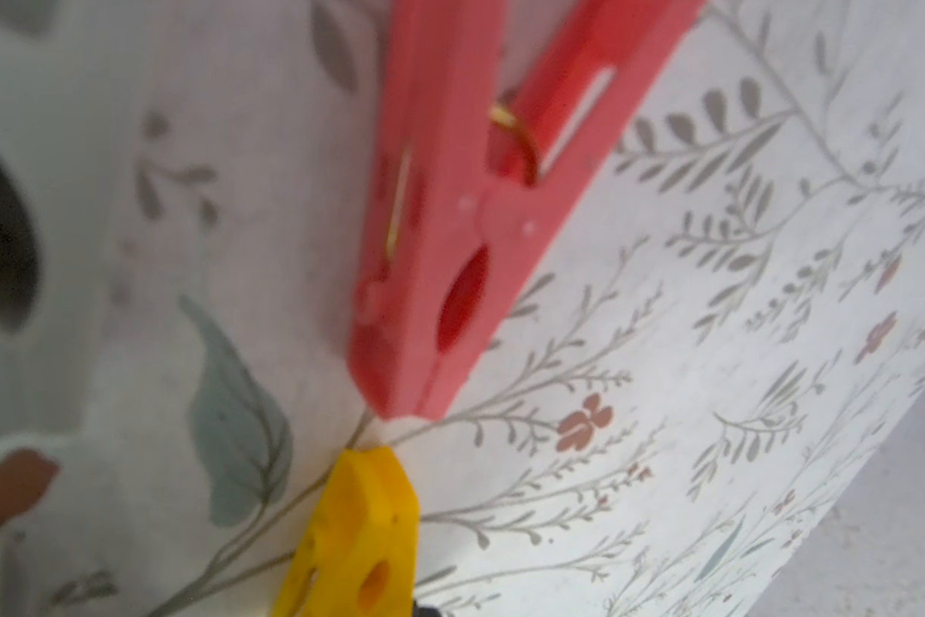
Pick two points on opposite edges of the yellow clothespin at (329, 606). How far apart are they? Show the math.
Real size ≈ 2.2 cm
Edge pixels: (276, 600), (411, 616)
Size in pixels = √((411 − 276)² + (616 − 600)²) = 136 px
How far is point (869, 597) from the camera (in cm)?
29.3
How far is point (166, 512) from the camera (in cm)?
6.4
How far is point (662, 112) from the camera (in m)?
0.07
